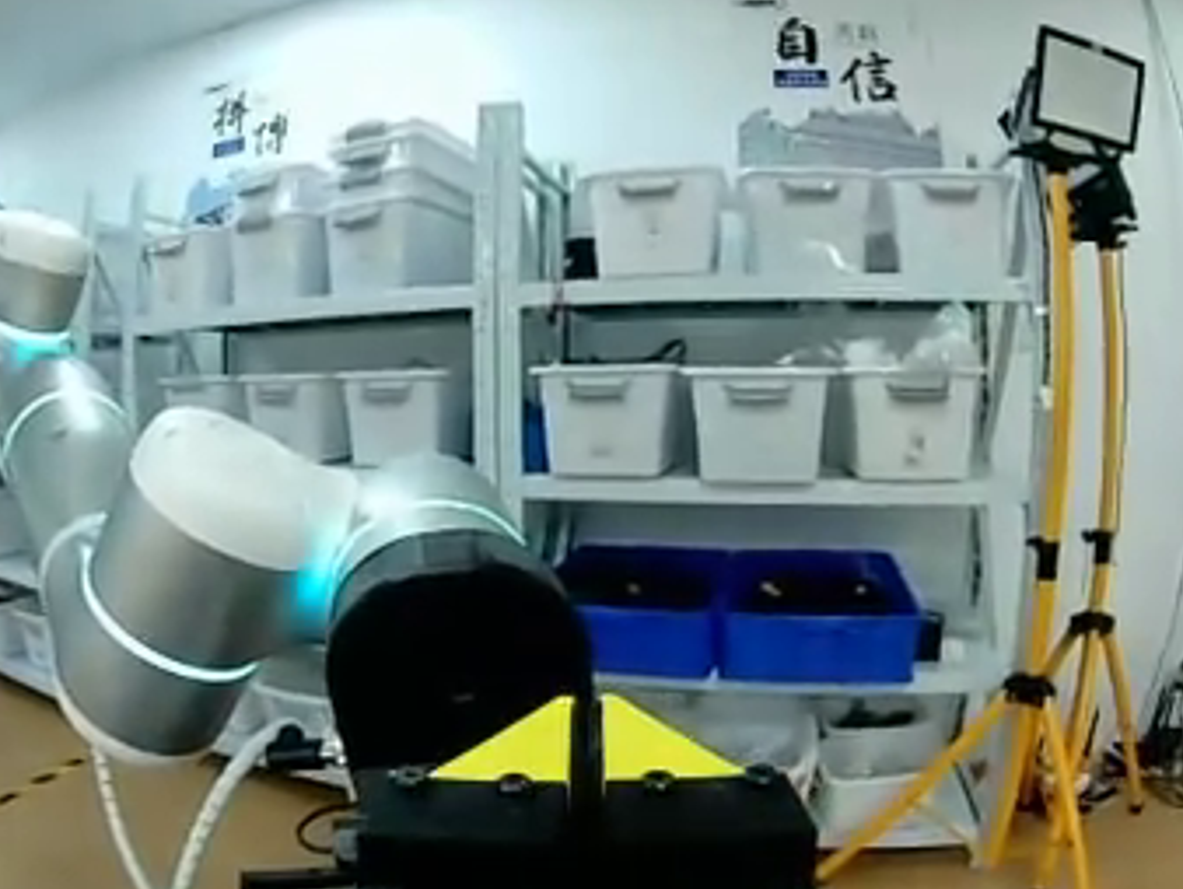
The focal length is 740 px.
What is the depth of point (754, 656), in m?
1.434
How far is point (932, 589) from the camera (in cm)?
190.2
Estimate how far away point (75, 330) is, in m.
1.844
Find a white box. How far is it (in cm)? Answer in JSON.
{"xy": [761, 414], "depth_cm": 139.9}
